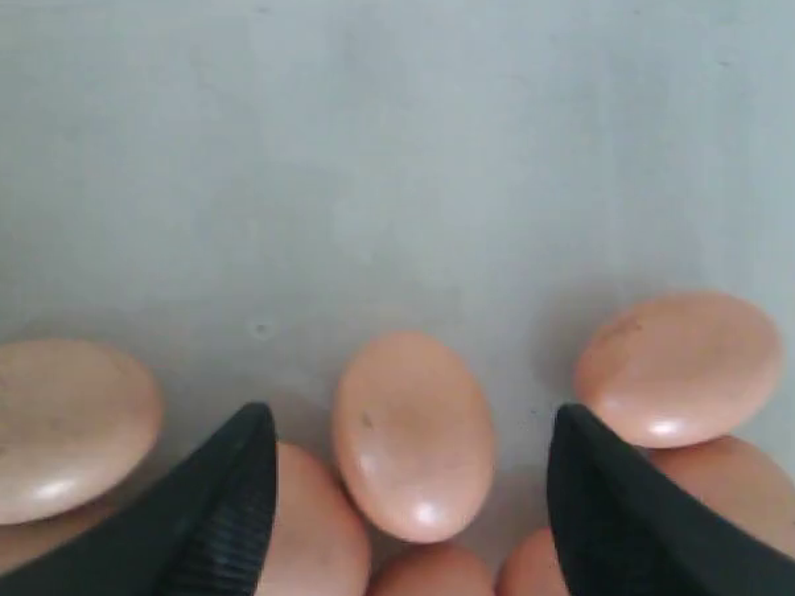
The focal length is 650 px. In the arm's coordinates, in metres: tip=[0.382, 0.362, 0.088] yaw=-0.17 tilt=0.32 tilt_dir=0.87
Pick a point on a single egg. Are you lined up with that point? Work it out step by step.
Single egg: pixel (416, 449)
Where the gripper would land: (386, 389)
Gap right in the image ≈ 0.007 m
Gap up in the image ≈ -0.014 m
Image right, in the arm's axes = (cos(yaw), sin(yaw)) = (cos(-0.17), sin(-0.17)) = (0.986, -0.169)
Image up, in the arm's axes = (-sin(yaw), cos(yaw)) = (0.169, 0.986)
Move = gap right × image right + gap up × image up = 0.007 × (0.986, -0.169) + (-0.014) × (0.169, 0.986) = (0.005, -0.015) m
Target = tip + move = (0.382, 0.362) + (0.005, -0.015) = (0.387, 0.347) m
Length of the move = √(0.005² + (-0.015)²) = 0.016 m
Lined up (within 0.02 m)? 0.016 < 0.02, so yes
